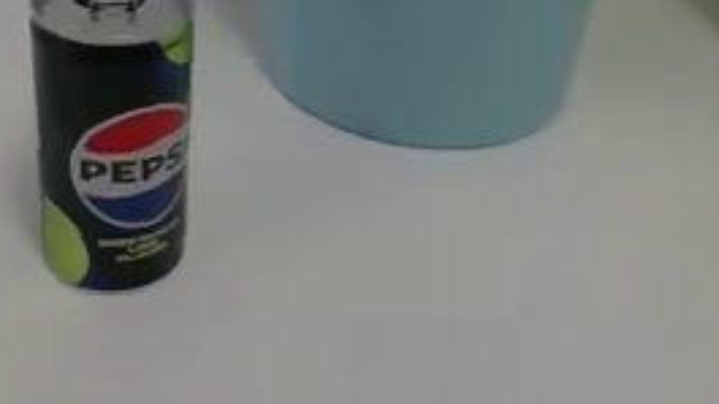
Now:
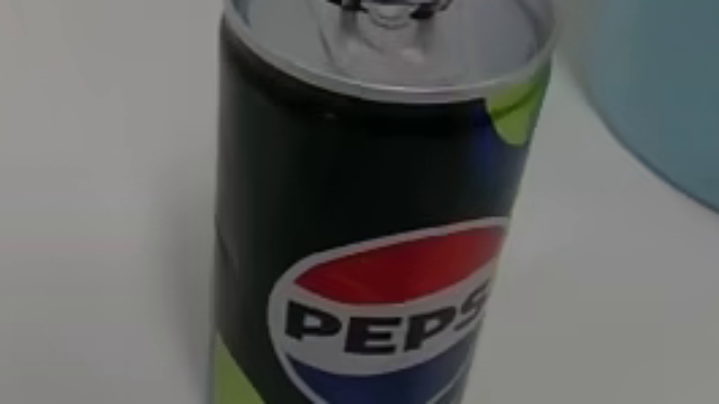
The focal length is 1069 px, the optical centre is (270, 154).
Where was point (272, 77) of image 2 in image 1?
[57, 40]
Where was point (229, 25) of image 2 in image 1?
[34, 20]
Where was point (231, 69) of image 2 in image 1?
[37, 39]
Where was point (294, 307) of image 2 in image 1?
[83, 162]
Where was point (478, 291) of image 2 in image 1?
[176, 147]
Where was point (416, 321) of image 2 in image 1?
[145, 162]
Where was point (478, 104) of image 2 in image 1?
[156, 43]
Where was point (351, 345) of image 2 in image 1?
[114, 179]
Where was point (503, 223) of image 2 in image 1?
[181, 108]
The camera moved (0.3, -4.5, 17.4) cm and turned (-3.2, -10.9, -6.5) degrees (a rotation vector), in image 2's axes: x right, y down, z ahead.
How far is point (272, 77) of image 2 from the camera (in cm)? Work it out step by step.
In image 1: (57, 40)
Lens distortion: small
With the camera's turn undone = (57, 40) rotated by (3.2, 10.9, 6.5) degrees = (279, -30)
Parallax in y = -30 - 77 = -107 px
Pixels from centre = -30 - 154 = -184 px
Depth = (focal length * move down - pixels from centre * move ahead) / parallax = (1069 * (-4.5) - (-184) * 17.4) / (-107) = (-4810.5 - (-3201.6)) / (-107) = -1608.9 / (-107) = 15.0 cm
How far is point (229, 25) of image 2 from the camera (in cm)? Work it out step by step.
In image 1: (34, 20)
Lens distortion: small
With the camera's turn undone = (34, 20) rotated by (3.2, 10.9, 6.5) degrees = (259, -52)
Parallax in y = -52 - 25 = -77 px
Pixels from centre = -52 - 154 = -206 px
Depth = (focal length * move down - pixels from centre * move ahead) / parallax = (1069 * (-4.5) - (-206) * 17.4) / (-77) = (-4810.5 - (-3584.4)) / (-77) = -1226.1 / (-77) = 15.9 cm
